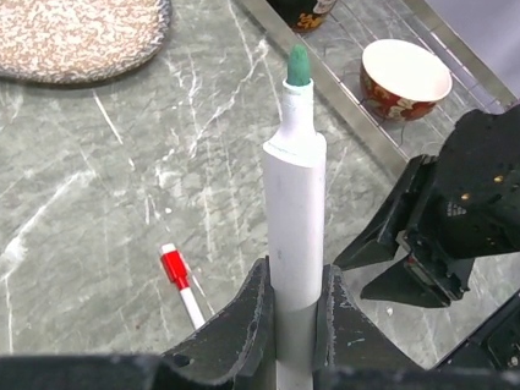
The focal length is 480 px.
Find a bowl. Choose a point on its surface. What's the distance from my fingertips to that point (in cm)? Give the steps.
Where the fingertips would meet: at (305, 274), depth: about 14.9 cm
Bowl: at (404, 80), depth: about 58.3 cm
Forward = object depth - fingertip depth = 58.3 - 14.9 = 43.4 cm
Right of the fingertips: about 10.3 cm
Down from the fingertips: about -18.5 cm
Straight-line distance = sqrt(forward^2 + right^2 + down^2) = sqrt(43.4^2 + 10.3^2 + (-18.5)^2) = 48.3 cm
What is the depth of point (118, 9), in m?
0.497
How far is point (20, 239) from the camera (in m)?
0.356
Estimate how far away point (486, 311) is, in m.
0.579
